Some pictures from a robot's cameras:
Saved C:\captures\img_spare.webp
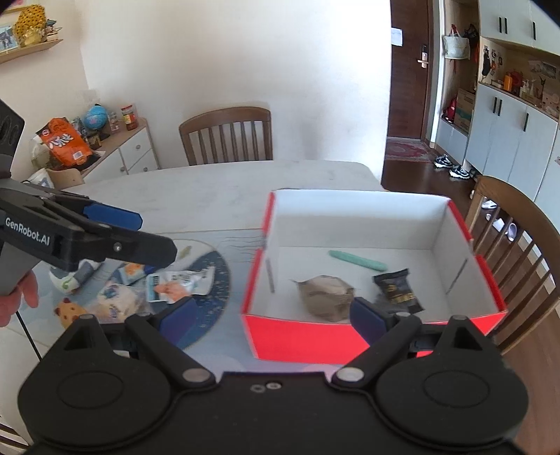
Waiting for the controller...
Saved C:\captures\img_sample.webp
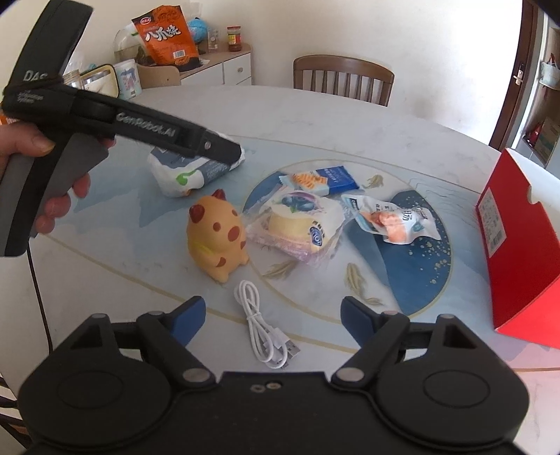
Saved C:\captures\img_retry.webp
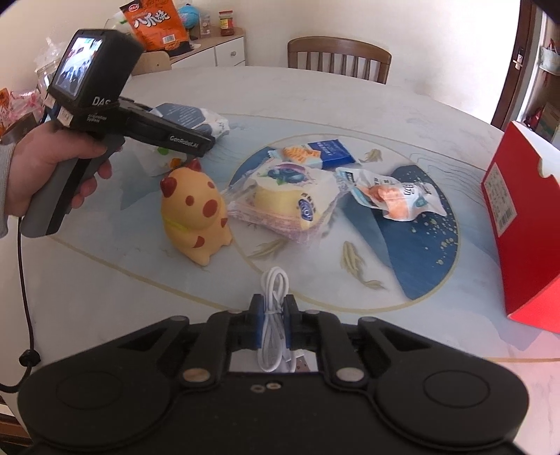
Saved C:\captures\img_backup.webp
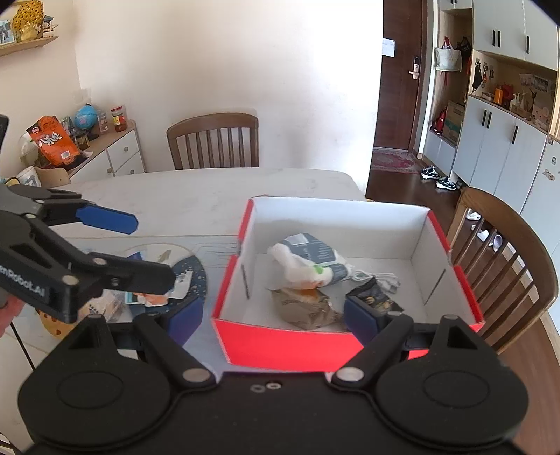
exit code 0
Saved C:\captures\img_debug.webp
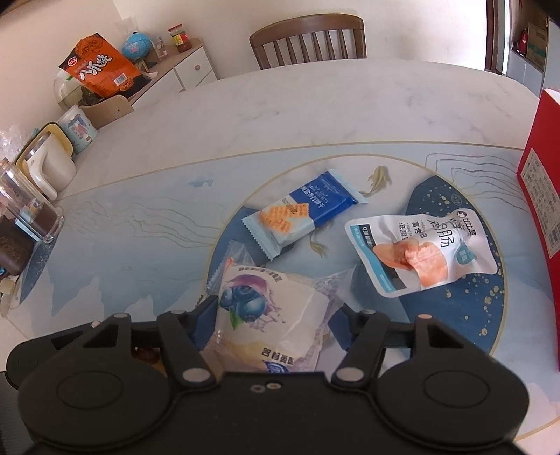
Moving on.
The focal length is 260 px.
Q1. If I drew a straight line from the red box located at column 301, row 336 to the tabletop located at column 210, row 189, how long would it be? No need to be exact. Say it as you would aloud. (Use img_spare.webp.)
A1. forty-seven centimetres

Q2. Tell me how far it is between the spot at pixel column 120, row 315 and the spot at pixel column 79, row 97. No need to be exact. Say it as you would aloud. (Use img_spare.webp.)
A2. one hundred forty-three centimetres

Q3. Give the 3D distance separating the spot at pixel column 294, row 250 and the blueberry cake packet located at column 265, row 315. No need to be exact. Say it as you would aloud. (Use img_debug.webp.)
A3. nine centimetres

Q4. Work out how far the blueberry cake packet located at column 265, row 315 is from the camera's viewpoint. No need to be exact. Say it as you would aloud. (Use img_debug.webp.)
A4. twelve centimetres

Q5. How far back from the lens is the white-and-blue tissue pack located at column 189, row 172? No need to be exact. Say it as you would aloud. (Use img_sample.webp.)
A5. twenty-eight centimetres

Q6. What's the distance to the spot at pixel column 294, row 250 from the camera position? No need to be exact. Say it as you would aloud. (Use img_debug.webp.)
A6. twenty-one centimetres

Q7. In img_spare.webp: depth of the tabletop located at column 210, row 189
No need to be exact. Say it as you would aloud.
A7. sixty-one centimetres

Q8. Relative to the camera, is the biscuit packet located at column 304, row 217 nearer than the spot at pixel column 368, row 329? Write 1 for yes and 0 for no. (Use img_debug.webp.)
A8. 0

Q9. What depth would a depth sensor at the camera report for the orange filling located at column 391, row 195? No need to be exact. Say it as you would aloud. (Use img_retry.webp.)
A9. twenty-three centimetres

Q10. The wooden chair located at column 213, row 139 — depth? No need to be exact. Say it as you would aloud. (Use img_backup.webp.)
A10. one hundred twenty-five centimetres

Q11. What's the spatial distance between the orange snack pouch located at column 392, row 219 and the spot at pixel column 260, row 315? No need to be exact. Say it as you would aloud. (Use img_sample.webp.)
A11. seventeen centimetres

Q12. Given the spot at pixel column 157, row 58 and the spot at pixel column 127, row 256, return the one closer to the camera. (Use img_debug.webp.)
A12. the spot at pixel column 127, row 256

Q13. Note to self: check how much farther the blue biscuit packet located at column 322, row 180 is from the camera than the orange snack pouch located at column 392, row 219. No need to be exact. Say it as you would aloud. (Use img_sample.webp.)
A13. four centimetres

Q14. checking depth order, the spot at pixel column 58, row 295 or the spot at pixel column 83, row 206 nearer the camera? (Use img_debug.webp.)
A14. the spot at pixel column 58, row 295

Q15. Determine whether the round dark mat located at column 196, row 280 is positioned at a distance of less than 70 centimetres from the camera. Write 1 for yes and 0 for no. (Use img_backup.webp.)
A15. 1

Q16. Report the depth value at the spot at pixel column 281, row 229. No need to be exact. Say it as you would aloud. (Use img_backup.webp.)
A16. forty-one centimetres

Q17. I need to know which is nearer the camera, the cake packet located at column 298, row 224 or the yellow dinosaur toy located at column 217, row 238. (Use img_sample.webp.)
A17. the yellow dinosaur toy

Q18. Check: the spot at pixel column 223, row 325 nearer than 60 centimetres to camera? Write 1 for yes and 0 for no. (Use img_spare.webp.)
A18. 1

